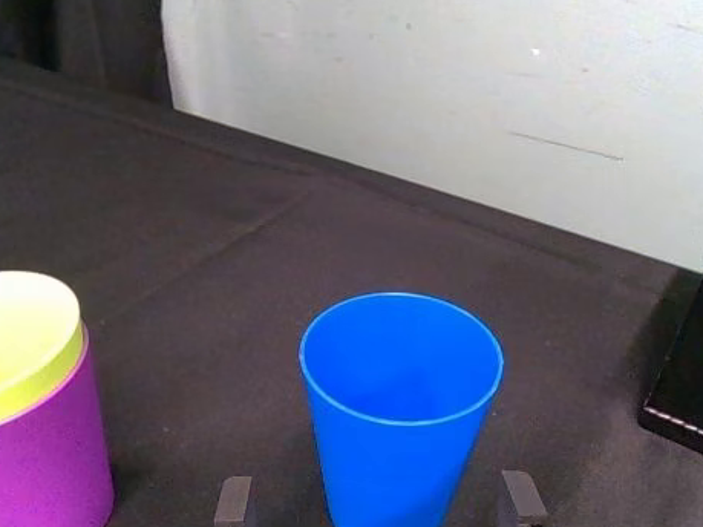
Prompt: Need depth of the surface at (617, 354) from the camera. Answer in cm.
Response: 31.1 centimeters.

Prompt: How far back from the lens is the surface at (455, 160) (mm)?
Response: 746 millimeters.

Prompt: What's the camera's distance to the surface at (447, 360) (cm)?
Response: 21.7 centimeters.

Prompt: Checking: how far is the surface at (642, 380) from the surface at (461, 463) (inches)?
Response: 5.9 inches.

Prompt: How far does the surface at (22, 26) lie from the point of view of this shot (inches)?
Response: 30.2 inches.

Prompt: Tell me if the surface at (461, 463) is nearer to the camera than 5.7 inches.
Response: No.

